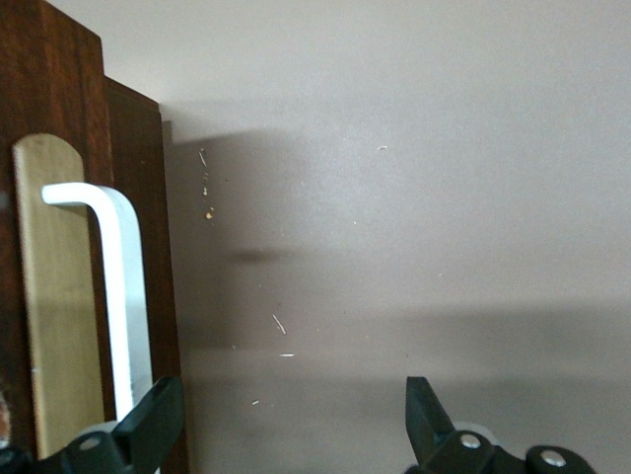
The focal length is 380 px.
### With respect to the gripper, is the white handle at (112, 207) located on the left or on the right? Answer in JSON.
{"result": "left"}

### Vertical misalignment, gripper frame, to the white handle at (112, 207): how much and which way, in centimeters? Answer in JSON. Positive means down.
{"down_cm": -7.6}

